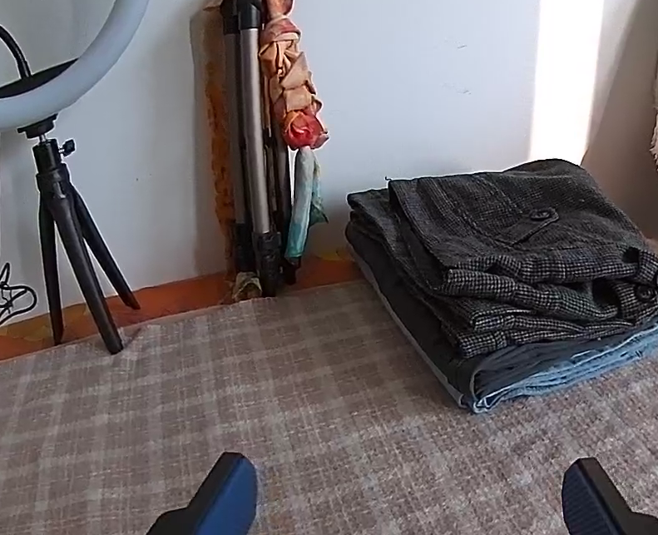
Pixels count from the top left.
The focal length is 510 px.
Q1. does pixel <383, 442> sit closer to the lens than pixel <495, 43> does
True or false?
A1. True.

Q2. How far from the camera would you say pixel <393, 114> is (cm)? Roughly is fine. Say it as you would aloud.
A2. Fifty-four centimetres.

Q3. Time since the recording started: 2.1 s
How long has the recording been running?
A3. The recording has been running for 2.1 seconds.

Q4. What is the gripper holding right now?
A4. Nothing, it's empty

Q5. Identify whichever of pixel <335, 473> and pixel <128, 395> lies farther from the camera.
A5. Pixel <128, 395>.

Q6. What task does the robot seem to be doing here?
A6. Folding or stacking clothes

Q7. Which object lies further away from the lens, the folded tripod located at <254, 148> or pixel <329, 261>?
A7. Pixel <329, 261>.

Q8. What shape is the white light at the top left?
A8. Curved, like part of a ring

